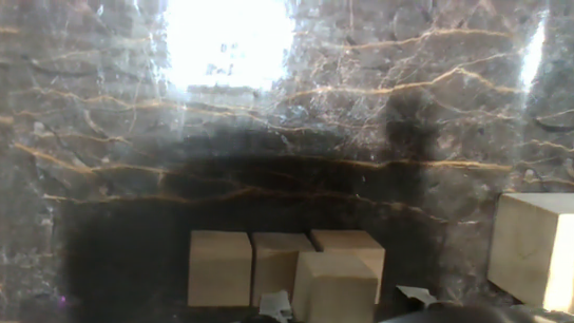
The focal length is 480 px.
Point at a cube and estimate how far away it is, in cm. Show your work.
Position in the image: (222, 253)
Edge pixels: (219, 305), (221, 233)
Apparent span = √((221 − 219)² + (305 − 233)²) = 72 px
True span ≈ 3.7 cm
Distance from the camera = focal length × true span ÷ apparent span = 480 × 3.7 ÷ 72 = 24.7 cm
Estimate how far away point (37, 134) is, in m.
0.234
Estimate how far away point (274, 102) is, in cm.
24.2
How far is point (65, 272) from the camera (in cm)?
25.1
